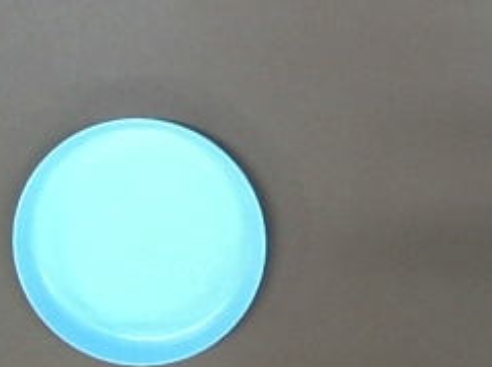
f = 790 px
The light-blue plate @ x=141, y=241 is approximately 0.187 metres in width.
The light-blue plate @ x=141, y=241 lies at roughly 0.595 metres from the camera.
